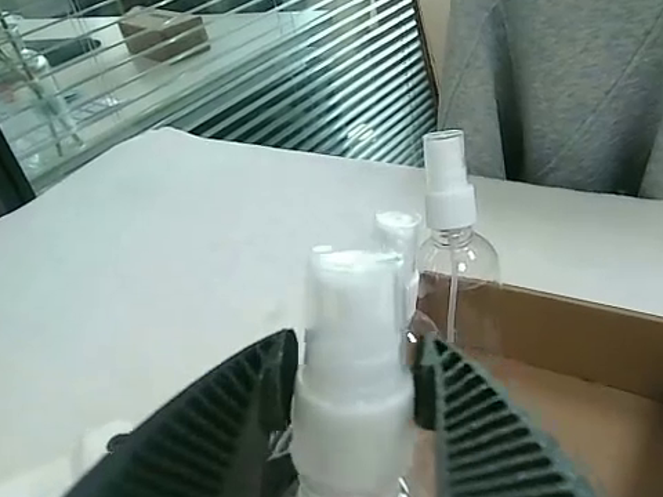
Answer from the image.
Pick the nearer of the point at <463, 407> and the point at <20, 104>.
Between the point at <463, 407> and the point at <20, 104>, the lens is nearest to the point at <463, 407>.

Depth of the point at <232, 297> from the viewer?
Looking through the camera, the point at <232, 297> is about 45.5 centimeters away.

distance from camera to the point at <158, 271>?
The depth of the point at <158, 271> is 50.6 centimeters.

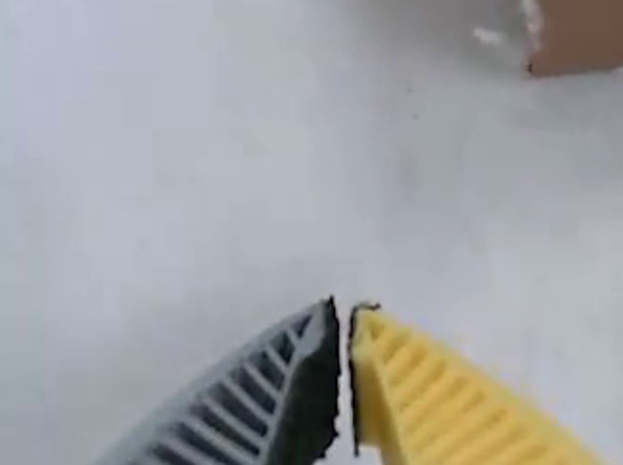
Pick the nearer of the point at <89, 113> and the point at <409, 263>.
Between the point at <89, 113> and the point at <409, 263>, the lens is nearest to the point at <409, 263>.

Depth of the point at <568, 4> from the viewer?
Looking through the camera, the point at <568, 4> is about 15.2 centimeters away.

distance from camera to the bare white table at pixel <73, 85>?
The depth of the bare white table at pixel <73, 85> is 20.6 centimeters.

